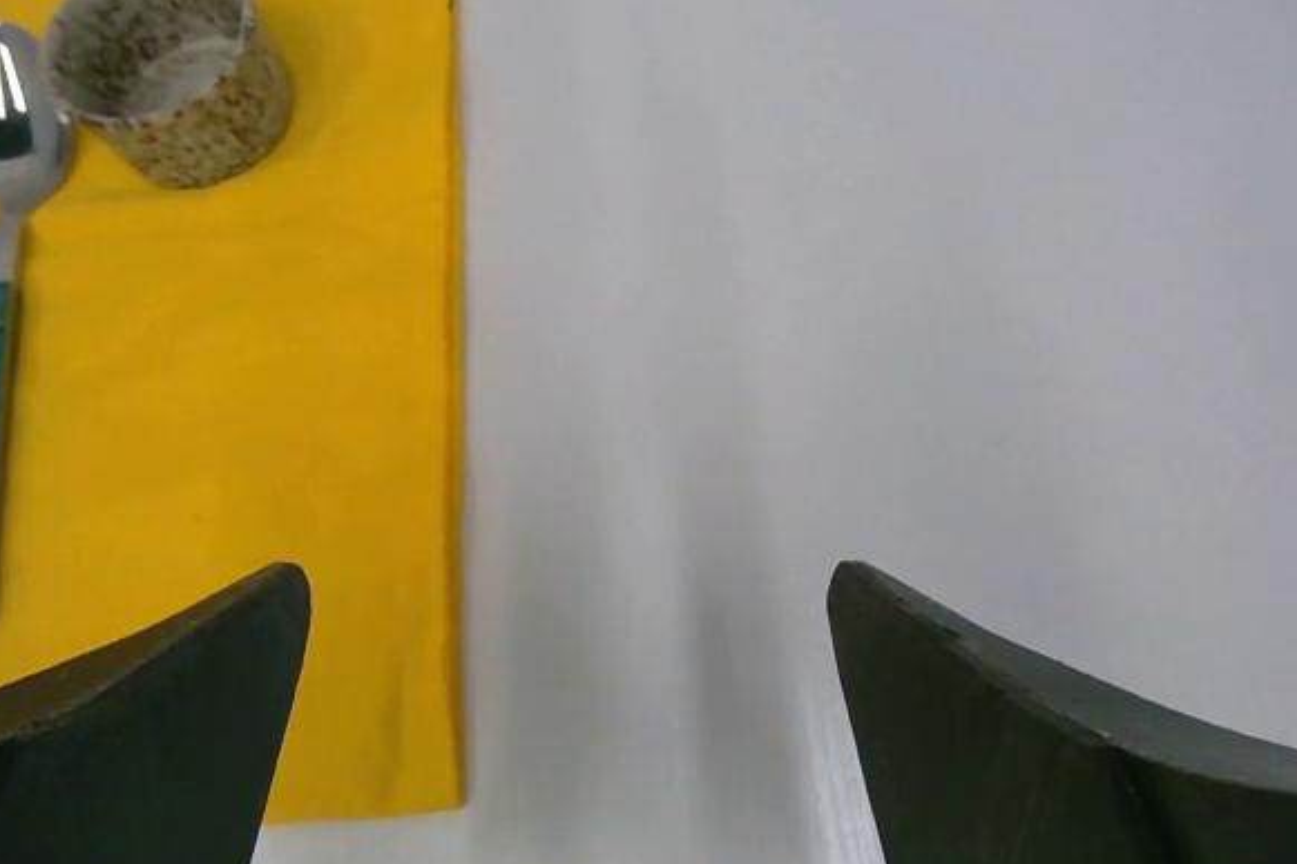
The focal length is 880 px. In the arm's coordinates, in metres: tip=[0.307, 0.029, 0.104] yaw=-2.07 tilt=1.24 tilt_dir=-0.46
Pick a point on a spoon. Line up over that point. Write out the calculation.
Spoon: pixel (16, 135)
Where the gripper would land: (609, 663)
Error right in the image ≈ -0.199 m
Error up in the image ≈ 0.177 m
Image right, in the arm's axes = (cos(yaw), sin(yaw)) = (cos(-2.07), sin(-2.07)) = (-0.479, -0.878)
Image up, in the arm's axes = (-sin(yaw), cos(yaw)) = (0.878, -0.479)
Move = error right * image right + error up * image up = -0.199 * (-0.479, -0.878) + 0.177 * (0.878, -0.479) = (0.251, 0.090) m
New position = tip + move = (0.307, 0.029) + (0.251, 0.090) = (0.558, 0.119) m
Length of the move = sqrt(0.251^2 + 0.090^2) = 0.267 m
Lined up before the move (within 0.02 m)? 0.267 >= 0.02, so no
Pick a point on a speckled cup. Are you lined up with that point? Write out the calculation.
Speckled cup: pixel (159, 56)
Where the gripper would land: (609, 663)
Error right in the image ≈ -0.158 m
Error up in the image ≈ 0.214 m
Image right, in the arm's axes = (cos(yaw), sin(yaw)) = (cos(-2.07), sin(-2.07)) = (-0.479, -0.878)
Image up, in the arm's axes = (-sin(yaw), cos(yaw)) = (0.878, -0.479)
Move = error right * image right + error up * image up = -0.158 * (-0.479, -0.878) + 0.214 * (0.878, -0.479) = (0.264, 0.036) m
New position = tip + move = (0.307, 0.029) + (0.264, 0.036) = (0.571, 0.065) m
Length of the move = sqrt(0.264^2 + 0.036^2) = 0.266 m
Lined up (within 0.02 m)? 0.266 >= 0.02, so no
